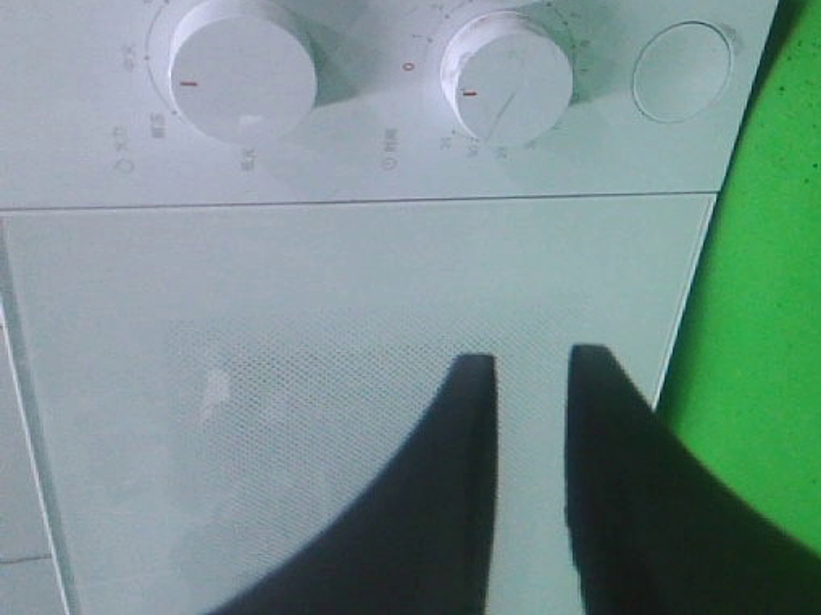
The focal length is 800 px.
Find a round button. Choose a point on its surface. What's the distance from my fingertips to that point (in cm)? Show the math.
Where the fingertips would meet: pixel (518, 407), depth ≈ 12.0 cm
Round button: pixel (683, 73), depth ≈ 26.1 cm
Forward = object depth - fingertip depth = 26.1 - 12.0 = 14.1 cm
Right of the fingertips ≈ 5.4 cm
Down from the fingertips ≈ -7.2 cm
Straight-line distance = √(forward² + right² + down²) = √(14.1² + 5.4² + (-7.2)²) = 16.7 cm
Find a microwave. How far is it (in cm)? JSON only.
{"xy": [354, 325], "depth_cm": 28.7}
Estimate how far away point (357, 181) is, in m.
0.255
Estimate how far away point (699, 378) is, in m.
0.315
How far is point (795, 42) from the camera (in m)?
0.269
